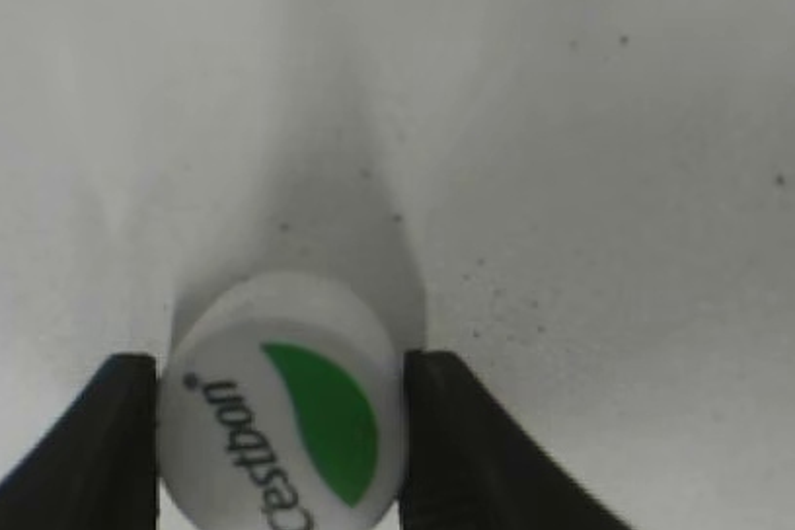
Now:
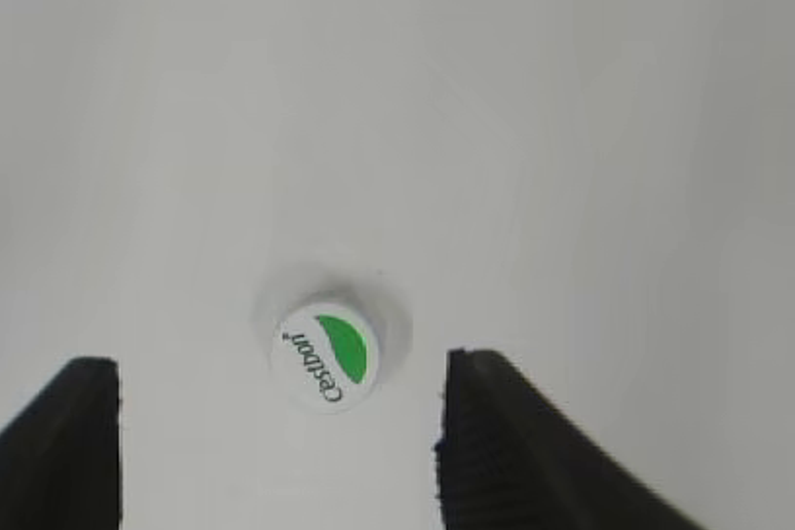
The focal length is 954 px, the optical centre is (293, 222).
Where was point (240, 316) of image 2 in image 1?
[85, 338]
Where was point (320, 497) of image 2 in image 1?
out of view
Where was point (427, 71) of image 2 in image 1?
out of view
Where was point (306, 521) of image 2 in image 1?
out of view
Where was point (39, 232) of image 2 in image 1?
out of view
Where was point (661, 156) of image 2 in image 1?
out of view
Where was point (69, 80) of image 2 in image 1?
out of view
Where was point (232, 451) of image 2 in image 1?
out of view
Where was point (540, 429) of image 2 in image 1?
on the gripper
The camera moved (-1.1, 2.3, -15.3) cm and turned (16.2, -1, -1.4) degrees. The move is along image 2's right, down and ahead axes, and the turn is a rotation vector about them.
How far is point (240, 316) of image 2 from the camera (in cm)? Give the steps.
Match in image 1: (85, 338)
Lens distortion: small
Without the rotation = (85, 338) rotated by (-16.2, 1, 1.4) degrees = (80, 623)
Shift in y = 623 - 316 = 307 px
Pixels from centre = 623 - 222 = 401 px
Depth = (focal length * move down - pixels from centre * move ahead) / shift = (954 * 2.3 - 401 * (-15.3)) / 307 = (2194.2 - (-6135.3)) / 307 = 8329.5 / 307 = 27.1 cm
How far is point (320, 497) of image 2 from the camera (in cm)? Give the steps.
Match in image 1: out of view, so can't triangulate
Depth ~ 27.0 cm
